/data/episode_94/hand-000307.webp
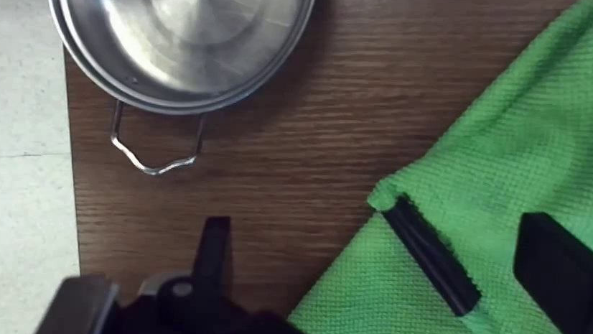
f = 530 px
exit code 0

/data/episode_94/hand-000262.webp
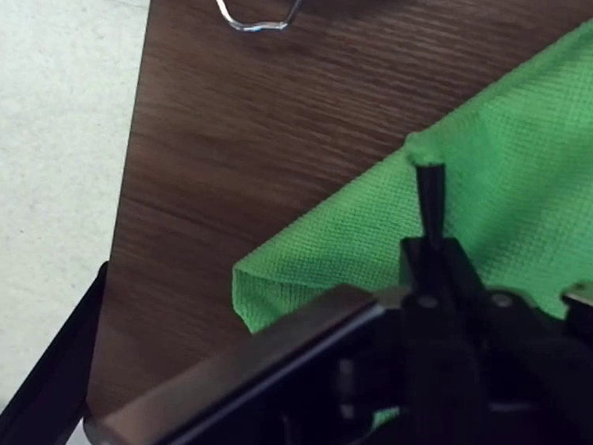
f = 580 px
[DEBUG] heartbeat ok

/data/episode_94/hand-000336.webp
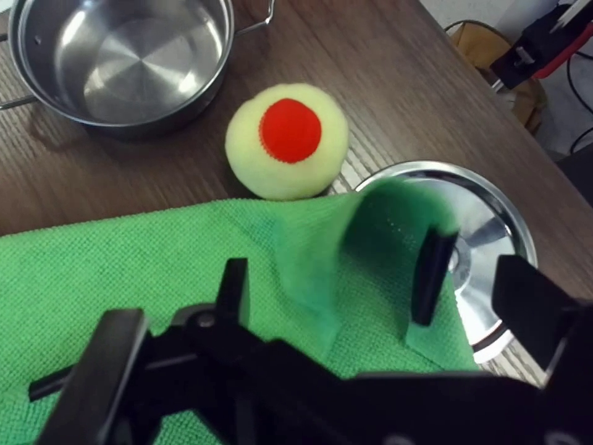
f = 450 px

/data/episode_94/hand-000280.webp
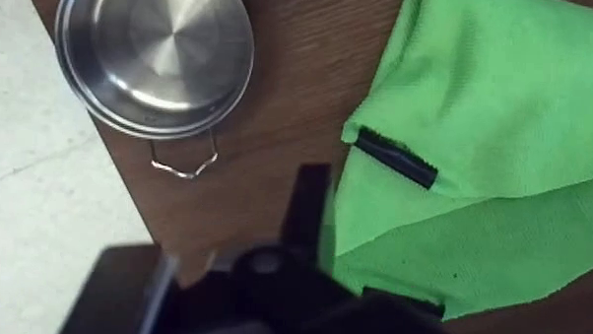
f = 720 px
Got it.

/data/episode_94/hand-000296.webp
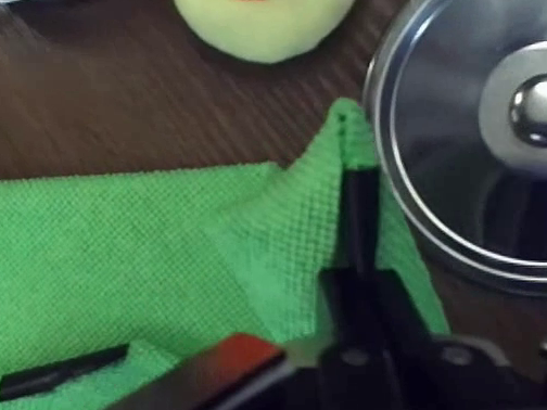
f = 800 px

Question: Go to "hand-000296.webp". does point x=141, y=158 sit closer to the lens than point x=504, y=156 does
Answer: nope

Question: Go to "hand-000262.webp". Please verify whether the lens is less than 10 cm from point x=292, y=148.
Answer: nope

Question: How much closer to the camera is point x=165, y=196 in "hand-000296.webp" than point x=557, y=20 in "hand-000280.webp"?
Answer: 8.5 cm

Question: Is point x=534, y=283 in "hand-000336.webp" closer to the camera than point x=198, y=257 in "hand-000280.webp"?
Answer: yep

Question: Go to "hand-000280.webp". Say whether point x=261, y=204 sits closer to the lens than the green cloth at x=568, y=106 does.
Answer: nope

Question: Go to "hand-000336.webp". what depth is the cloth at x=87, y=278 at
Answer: roughly 19.2 cm

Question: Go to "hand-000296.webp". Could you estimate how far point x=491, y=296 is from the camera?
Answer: roughly 22.5 cm

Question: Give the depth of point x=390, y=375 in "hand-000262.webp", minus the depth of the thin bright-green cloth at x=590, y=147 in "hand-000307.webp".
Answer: -4.8 cm

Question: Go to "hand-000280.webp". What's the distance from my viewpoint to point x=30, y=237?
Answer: roughly 132.2 cm

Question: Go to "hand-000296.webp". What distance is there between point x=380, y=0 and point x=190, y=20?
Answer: roughly 5.6 cm

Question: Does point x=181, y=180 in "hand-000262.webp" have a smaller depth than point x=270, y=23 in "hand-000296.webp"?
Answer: nope

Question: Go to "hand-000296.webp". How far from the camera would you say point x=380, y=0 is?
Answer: roughly 23.6 cm

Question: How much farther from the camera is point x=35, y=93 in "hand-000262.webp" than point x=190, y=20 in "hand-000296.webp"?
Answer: 90.3 cm

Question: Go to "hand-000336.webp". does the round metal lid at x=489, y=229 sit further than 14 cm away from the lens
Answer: yep

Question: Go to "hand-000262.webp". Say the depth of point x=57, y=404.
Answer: roughly 33.1 cm

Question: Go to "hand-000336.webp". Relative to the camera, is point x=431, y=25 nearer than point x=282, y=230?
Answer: nope

